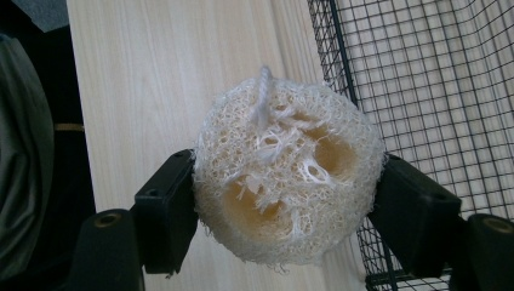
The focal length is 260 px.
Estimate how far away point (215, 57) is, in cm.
26.0
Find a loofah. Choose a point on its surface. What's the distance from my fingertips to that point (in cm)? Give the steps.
Where the fingertips would meet: at (277, 165), depth ~ 11.2 cm
Loofah: at (290, 149), depth ~ 6.9 cm
Ahead = object depth - fingertip depth = 6.9 - 11.2 = -4.3 cm
Right of the fingertips ~ 0.0 cm
Down from the fingertips ~ -0.7 cm
Total distance = sqrt(ahead**2 + right**2 + down**2) = sqrt((-4.3)**2 + 0.0**2 + (-0.7)**2) = 4.4 cm
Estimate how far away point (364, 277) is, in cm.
23.6
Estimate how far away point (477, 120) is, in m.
0.237
